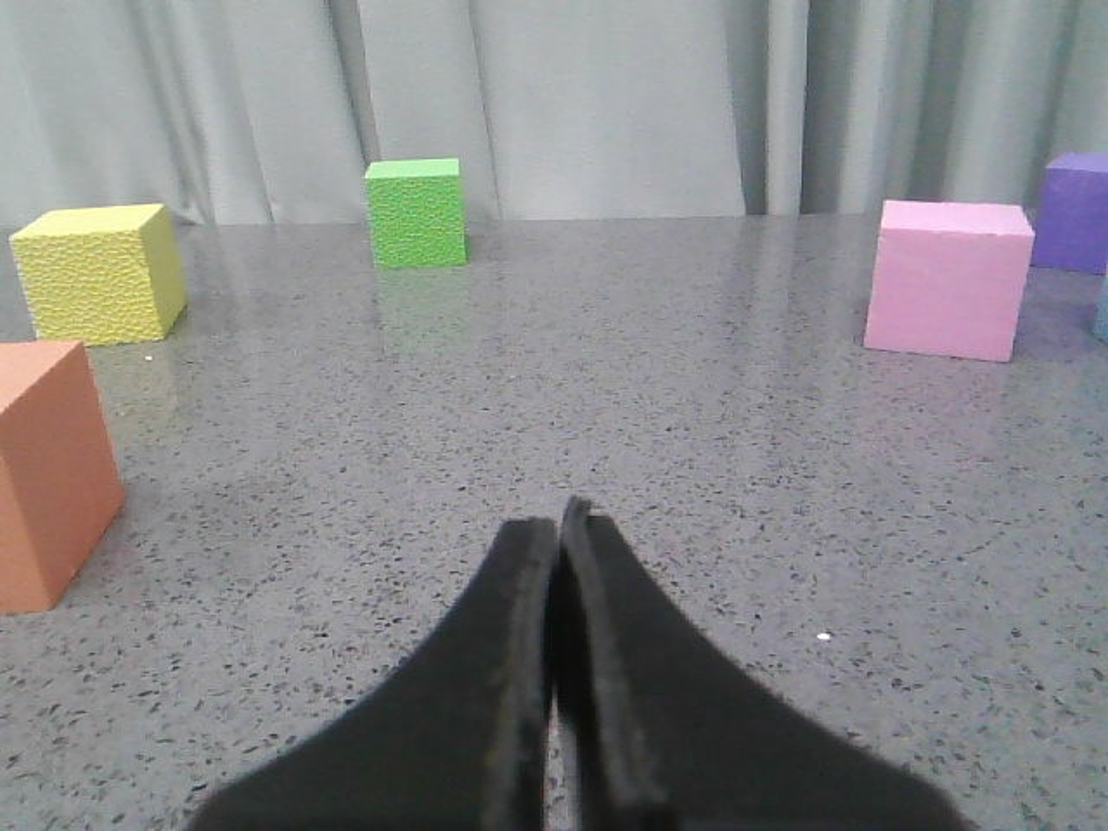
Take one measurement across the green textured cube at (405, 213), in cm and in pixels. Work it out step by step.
Actual span ≈ 6.0 cm
Endpoints: (370, 216), (463, 209)
Span in the image = √((463 - 370)² + (216 - 209)²) = 93 px
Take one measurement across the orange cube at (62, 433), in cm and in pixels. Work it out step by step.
Actual span ≈ 7.9 cm
Endpoints: (62, 341), (62, 596)
Span in the image = 596 - 341 = 255 px
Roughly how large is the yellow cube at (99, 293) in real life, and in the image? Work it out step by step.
Actual span ≈ 7.6 cm
Endpoints: (94, 207), (103, 344)
Span in the image = √((103 - 94)² + (344 - 207)²) = 137 px
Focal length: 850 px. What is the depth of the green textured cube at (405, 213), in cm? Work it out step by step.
Depth = focal length × actual span / span in the image = 850 × 6.0 / 93 = 54.8 cm
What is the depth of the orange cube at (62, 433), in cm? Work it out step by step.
Depth = focal length × actual span / span in the image = 850 × 7.9 / 255 = 26.3 cm
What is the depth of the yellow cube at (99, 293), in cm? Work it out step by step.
Depth = focal length × actual span / span in the image = 850 × 7.6 / 137 = 47.2 cm
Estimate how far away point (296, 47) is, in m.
0.644
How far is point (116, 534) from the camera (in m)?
0.285
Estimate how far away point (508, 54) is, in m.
0.645
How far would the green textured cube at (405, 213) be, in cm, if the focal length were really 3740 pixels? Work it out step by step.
Depth = focal length × actual span / span in the image = 3740 × 6.0 / 93 = 241.3 cm
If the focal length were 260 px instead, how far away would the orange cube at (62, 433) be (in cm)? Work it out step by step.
Depth = focal length × actual span / span in the image = 260 × 7.9 / 255 = 8.1 cm
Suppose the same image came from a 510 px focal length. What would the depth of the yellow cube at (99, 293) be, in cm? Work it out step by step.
Depth = focal length × actual span / span in the image = 510 × 7.6 / 137 = 28.3 cm
